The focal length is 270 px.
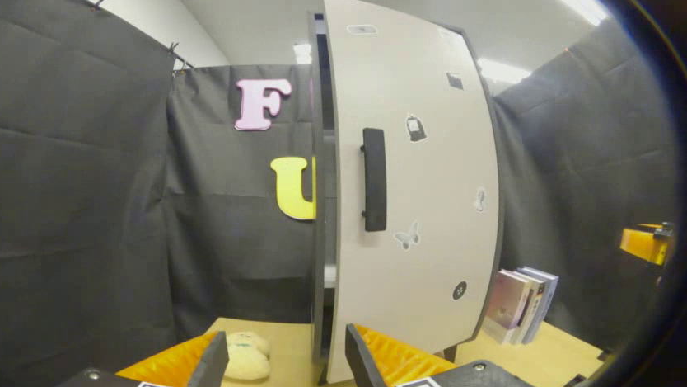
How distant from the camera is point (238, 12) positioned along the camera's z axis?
6.647ft

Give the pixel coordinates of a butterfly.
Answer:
(407, 236)

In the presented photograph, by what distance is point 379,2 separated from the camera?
1.969 m

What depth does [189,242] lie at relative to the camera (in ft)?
3.212

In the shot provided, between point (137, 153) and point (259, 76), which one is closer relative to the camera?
point (137, 153)

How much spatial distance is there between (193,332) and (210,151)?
3.355ft

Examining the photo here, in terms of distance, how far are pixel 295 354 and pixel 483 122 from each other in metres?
0.786

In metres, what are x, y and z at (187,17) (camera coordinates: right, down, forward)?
(-1.383, -2.024, 1.705)

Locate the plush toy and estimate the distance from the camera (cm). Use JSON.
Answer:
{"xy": [245, 356], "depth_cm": 47.3}

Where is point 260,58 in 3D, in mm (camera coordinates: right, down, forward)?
(-1032, -2151, 3082)

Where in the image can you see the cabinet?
(320, 223)

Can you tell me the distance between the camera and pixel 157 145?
0.978 metres

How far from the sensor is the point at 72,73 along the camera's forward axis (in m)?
0.438

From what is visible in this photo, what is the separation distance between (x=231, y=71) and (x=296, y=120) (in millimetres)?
541

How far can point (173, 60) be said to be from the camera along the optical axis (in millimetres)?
1097

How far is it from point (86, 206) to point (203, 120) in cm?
78.2

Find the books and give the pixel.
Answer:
[521, 294]

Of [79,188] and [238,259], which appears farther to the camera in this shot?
[238,259]

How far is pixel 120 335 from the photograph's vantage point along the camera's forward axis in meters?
0.565

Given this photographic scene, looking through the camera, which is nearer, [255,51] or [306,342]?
[306,342]

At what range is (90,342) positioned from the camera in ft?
1.364
